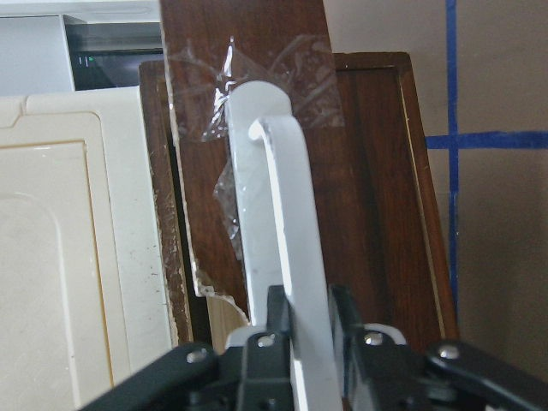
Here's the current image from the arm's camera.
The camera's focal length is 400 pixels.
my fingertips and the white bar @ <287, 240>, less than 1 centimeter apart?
no

